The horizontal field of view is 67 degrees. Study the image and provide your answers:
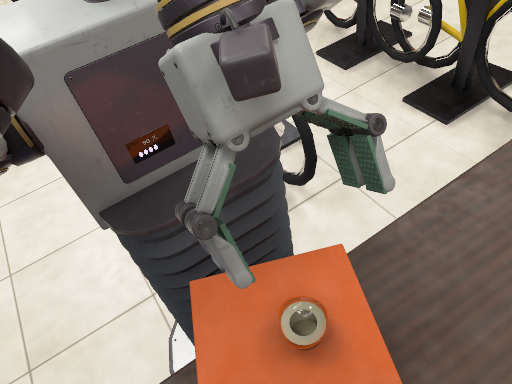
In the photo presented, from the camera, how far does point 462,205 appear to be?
74.2 cm

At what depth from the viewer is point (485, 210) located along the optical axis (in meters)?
0.727

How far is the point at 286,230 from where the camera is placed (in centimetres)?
78.2

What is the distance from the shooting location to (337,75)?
9.449ft

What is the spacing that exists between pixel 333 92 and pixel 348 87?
0.387 feet

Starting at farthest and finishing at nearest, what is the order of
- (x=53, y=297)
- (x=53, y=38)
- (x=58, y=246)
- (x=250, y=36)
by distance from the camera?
(x=58, y=246) > (x=53, y=297) > (x=53, y=38) > (x=250, y=36)

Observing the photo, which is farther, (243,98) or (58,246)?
(58,246)

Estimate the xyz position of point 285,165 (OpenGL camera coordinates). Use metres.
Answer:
(0.178, 0.160, -2.320)

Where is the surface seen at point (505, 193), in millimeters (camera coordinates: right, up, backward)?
(483, -3, -746)

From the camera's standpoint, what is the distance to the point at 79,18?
45.3cm

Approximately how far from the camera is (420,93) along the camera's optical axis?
2.543m

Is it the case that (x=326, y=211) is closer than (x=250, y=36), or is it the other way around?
(x=250, y=36)

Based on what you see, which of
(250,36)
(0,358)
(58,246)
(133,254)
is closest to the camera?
(250,36)

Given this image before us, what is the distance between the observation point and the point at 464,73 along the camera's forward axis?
94.85 inches

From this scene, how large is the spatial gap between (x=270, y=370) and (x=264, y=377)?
1.0 cm

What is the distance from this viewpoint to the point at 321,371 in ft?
1.410

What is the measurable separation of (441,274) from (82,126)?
60.5cm

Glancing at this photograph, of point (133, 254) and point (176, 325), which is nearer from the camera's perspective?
point (133, 254)

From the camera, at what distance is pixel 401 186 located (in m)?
2.080

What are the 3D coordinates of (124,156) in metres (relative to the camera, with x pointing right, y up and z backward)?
(-0.190, 0.051, -0.555)

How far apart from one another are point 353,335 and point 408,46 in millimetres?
2804

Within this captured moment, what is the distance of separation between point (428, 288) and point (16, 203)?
2.559 m

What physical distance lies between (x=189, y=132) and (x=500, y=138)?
2219mm
